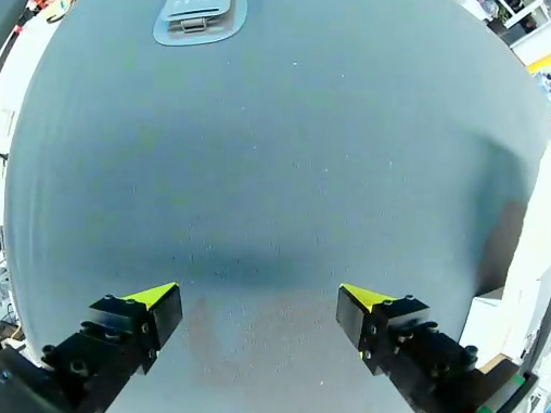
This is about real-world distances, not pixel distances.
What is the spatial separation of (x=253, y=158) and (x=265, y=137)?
17mm

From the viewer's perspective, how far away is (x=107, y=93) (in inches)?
5.24

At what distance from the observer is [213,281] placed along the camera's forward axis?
140mm

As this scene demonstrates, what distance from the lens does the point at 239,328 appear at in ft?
0.463

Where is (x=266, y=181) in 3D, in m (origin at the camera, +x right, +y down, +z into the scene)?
(-0.006, -0.016, 0.144)

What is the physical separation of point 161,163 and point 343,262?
0.140 metres

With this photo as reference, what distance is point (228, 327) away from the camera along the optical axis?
141mm

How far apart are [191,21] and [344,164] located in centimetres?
16.3

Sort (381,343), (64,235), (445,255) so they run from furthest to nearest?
(445,255)
(64,235)
(381,343)

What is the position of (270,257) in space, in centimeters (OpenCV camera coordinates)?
(-0.3, 3.3, 14.4)

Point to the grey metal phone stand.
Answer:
[195,7]

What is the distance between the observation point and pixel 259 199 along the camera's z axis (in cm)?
14.4

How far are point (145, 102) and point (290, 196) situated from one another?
126 mm

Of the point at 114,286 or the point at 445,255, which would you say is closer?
the point at 114,286

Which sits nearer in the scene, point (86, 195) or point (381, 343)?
point (381, 343)

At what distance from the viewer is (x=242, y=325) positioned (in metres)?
0.141

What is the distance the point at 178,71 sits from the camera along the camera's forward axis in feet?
0.458

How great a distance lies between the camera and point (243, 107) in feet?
0.472
